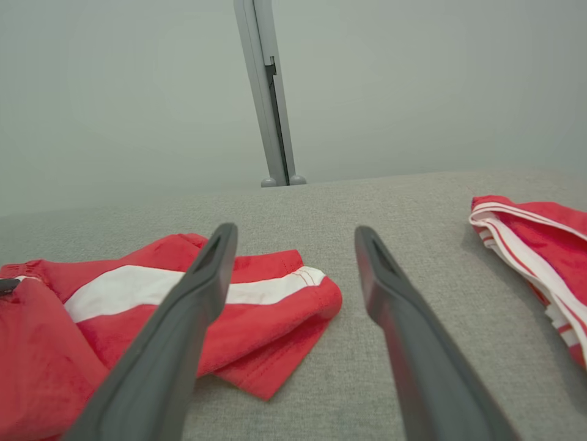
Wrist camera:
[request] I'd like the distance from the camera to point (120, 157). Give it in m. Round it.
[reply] approximately 0.75 meters
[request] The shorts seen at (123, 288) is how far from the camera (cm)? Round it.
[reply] approximately 21 centimeters
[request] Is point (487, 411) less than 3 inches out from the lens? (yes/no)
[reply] yes
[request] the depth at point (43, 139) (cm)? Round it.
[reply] approximately 74 centimeters
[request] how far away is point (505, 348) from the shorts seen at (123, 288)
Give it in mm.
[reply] approximately 251 millimeters
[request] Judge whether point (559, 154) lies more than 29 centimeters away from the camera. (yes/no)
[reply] yes
